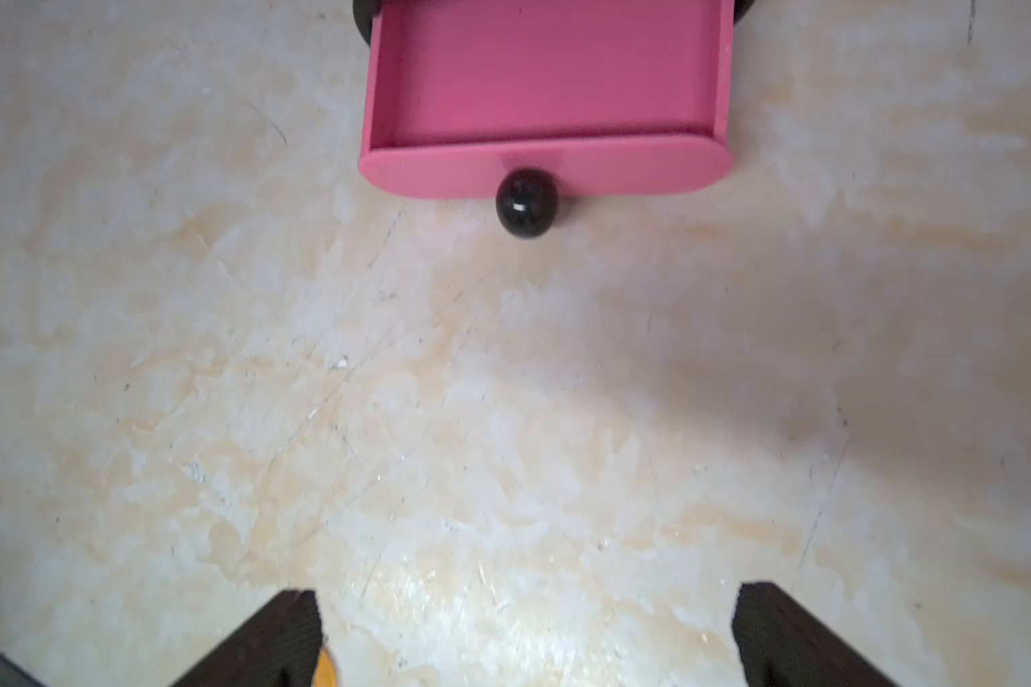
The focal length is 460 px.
Edge to edge, how wide is the round black knob? Tell me briefly.
Answer: Around 3.0 cm, I'd say.
